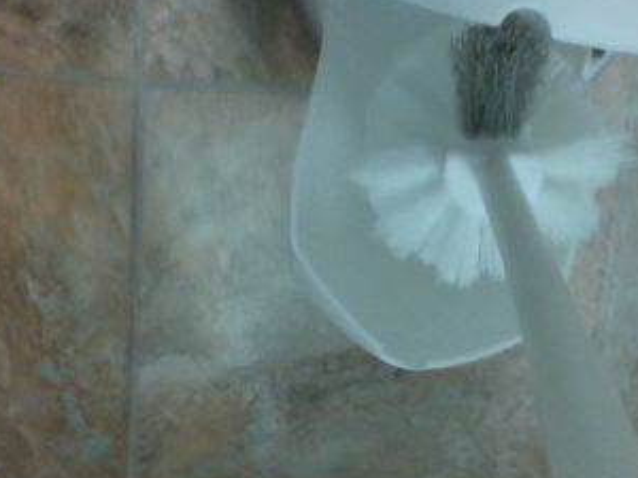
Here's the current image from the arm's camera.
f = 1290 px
> I want to know how far the spot at pixel (137, 171) is from the camera. Report lengths in cm. Leave out the unit.
51.9
> Distance of the spot at pixel (215, 52) relative to the spot at pixel (260, 124) in cm? Leave out the unit.
3.3
> What depth would a depth sensor at the camera report for the spot at pixel (113, 60) in cm? Leave out the unit.
50.5
